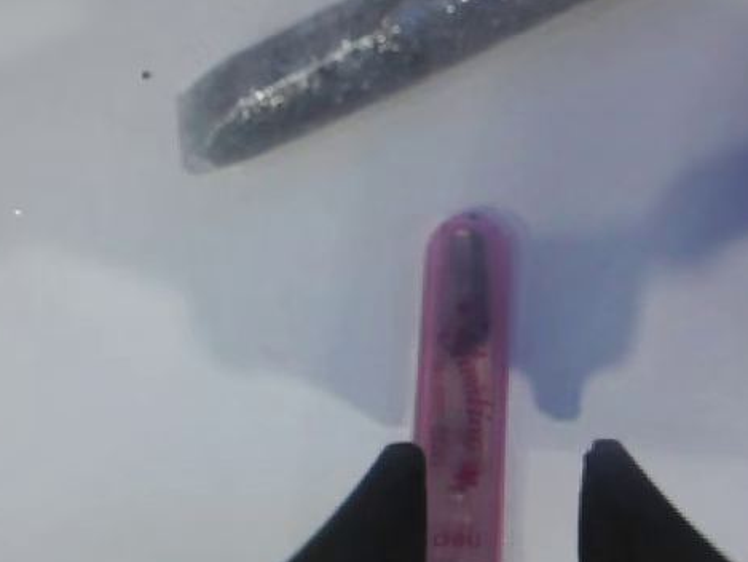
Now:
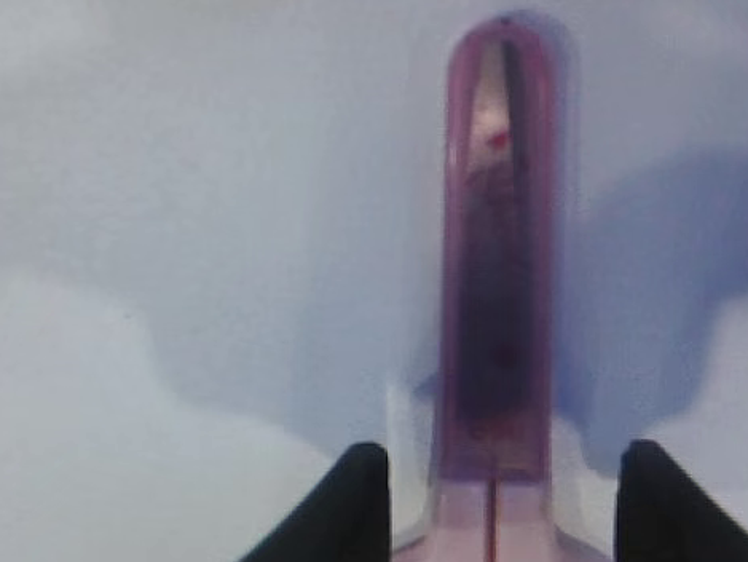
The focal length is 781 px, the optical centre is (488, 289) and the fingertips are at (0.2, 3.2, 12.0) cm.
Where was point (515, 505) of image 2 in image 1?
out of view
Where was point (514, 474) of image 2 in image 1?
out of view
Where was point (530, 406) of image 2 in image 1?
[486, 516]
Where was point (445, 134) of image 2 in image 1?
[422, 301]
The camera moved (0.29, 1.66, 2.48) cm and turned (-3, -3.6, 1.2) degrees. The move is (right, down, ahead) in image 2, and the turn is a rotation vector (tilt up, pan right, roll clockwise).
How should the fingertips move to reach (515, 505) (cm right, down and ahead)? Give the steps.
Match in image 1: out of view, so can't triangulate
Depth by eye ≈ 13.3 cm
Right of the camera = (x − centre x) × depth / focal length = (515 − 488) × 13.3 / 781 = 0.5 cm
Down from the camera = (y − centre y) × depth / focal length = (505 − 289) × 13.3 / 781 = 3.7 cm
Offset = (right, down, depth) − fingertips = (0.5, 3.7, 13.3) − (0.2, 3.2, 12.0) = (0.3, 0.5, 1.3) cm
Between the fingers? maybe
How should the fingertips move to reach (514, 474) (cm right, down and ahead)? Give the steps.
Match in image 1: out of view, so can't triangulate
Depth by eye ≈ 12.8 cm
Right of the camera = (x − centre x) × depth / focal length = (514 − 488) × 12.8 / 781 = 0.4 cm
Down from the camera = (y − centre y) × depth / focal length = (474 − 289) × 12.8 / 781 = 3.0 cm
Offset = (right, down, depth) − fingertips = (0.4, 3.0, 12.8) − (0.2, 3.2, 12.0) = (0.2, -0.2, 0.8) cm
Between the fingers? maybe
